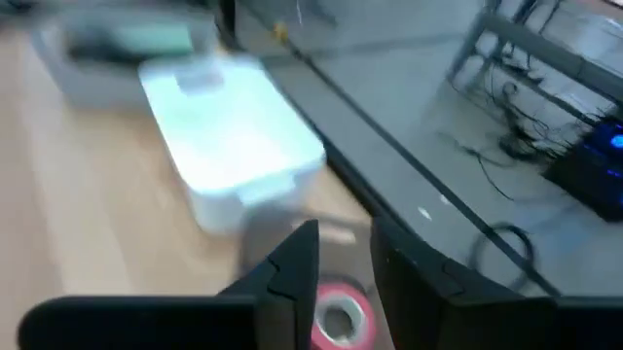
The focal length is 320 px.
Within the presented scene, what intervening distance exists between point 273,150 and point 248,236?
9.2 cm

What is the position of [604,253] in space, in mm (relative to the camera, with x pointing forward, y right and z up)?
(1587, 1475, -384)

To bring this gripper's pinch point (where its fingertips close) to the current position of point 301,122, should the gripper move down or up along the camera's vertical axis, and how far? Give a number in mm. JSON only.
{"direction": "up", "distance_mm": 77}

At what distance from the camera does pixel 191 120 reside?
1.199ft

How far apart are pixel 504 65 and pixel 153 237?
105.72 inches

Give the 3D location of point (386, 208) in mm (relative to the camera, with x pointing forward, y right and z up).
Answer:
(369, 86, -36)

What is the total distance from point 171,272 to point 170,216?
2.45 inches

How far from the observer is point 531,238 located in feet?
5.092

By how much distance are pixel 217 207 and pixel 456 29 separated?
12.032 ft

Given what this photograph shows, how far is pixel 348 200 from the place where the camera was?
387 mm

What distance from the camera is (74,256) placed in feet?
0.914

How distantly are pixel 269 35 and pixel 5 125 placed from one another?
2.251m

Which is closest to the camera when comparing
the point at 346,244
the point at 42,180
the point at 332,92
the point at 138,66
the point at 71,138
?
the point at 346,244

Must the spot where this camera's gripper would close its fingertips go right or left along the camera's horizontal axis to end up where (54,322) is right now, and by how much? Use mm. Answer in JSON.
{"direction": "left", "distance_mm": 40}

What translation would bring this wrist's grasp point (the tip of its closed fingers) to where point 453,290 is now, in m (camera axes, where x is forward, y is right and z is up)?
(-0.049, 0.016, -0.003)

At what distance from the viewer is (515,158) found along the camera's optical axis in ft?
6.442

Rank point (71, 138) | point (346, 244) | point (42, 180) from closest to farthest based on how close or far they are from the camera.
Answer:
point (346, 244) < point (42, 180) < point (71, 138)

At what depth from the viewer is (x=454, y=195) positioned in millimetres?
1635

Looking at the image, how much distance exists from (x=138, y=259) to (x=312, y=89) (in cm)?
184.2

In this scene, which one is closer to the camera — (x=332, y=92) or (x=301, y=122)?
(x=301, y=122)

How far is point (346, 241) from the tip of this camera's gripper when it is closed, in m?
0.183

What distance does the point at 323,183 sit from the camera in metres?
0.395

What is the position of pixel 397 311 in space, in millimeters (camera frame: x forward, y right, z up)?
(81, 22, -34)

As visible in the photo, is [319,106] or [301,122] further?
[319,106]

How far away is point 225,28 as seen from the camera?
55.4 centimetres

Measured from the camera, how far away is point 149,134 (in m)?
0.391

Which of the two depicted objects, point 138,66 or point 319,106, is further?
point 319,106
